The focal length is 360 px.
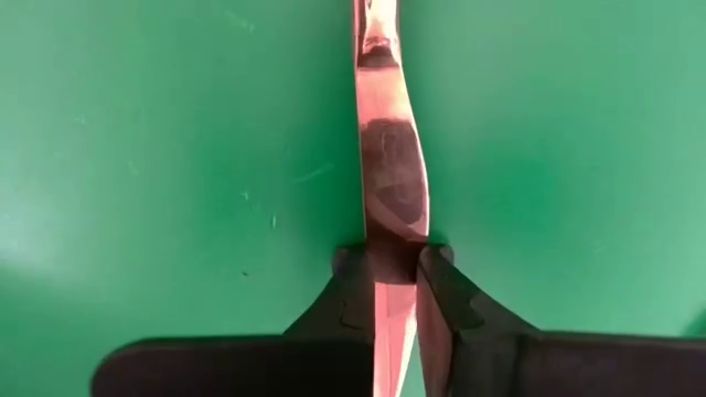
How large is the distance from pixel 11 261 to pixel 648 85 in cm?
16.5

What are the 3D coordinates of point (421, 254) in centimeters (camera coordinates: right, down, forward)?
(1.8, 1.4, 9.3)

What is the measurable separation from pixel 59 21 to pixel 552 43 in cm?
10.6

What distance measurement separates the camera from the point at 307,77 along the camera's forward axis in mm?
79

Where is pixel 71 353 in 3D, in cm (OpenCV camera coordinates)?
(-8.8, 4.8, 10.9)

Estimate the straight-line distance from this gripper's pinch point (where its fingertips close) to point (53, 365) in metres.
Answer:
0.11

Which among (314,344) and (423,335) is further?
(423,335)

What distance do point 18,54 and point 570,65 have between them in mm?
121

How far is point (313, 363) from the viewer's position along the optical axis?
0.04 m

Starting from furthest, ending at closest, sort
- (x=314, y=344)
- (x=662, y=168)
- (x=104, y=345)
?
(x=104, y=345), (x=662, y=168), (x=314, y=344)

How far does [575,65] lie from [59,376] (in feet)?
0.56

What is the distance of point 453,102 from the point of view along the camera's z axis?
83mm

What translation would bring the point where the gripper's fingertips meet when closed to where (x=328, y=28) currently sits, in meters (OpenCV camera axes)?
(-0.016, -0.055, -0.034)

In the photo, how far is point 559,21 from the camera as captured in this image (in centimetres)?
7.5

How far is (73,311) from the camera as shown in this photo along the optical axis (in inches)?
4.05

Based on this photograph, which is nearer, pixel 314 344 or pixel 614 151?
pixel 314 344

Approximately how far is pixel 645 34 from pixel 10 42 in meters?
0.14

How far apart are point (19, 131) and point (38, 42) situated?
2.2 centimetres

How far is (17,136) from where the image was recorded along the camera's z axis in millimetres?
83

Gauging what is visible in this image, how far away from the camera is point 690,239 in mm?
94

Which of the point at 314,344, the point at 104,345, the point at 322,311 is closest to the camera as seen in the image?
the point at 314,344

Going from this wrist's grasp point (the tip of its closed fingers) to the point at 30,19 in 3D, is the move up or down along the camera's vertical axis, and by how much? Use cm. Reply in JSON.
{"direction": "up", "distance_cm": 5.7}

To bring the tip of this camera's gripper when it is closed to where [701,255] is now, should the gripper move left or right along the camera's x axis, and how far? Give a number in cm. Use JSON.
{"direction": "right", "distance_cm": 8.3}

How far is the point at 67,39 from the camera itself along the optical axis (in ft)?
0.25

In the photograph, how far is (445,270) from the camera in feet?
0.28

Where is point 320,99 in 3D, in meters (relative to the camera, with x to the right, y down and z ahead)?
(-0.008, -0.023, 0.081)

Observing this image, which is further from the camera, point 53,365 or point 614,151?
point 53,365
